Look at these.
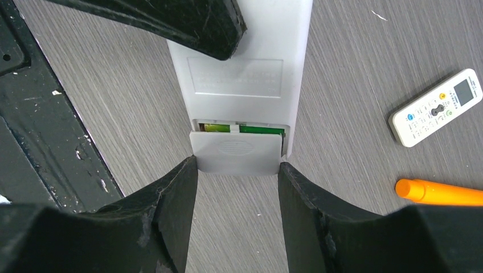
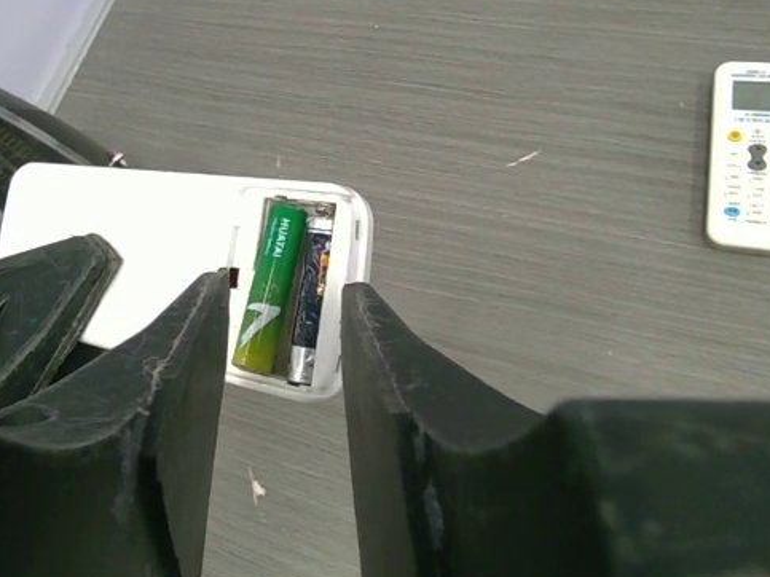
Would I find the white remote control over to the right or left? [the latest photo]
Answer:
Right
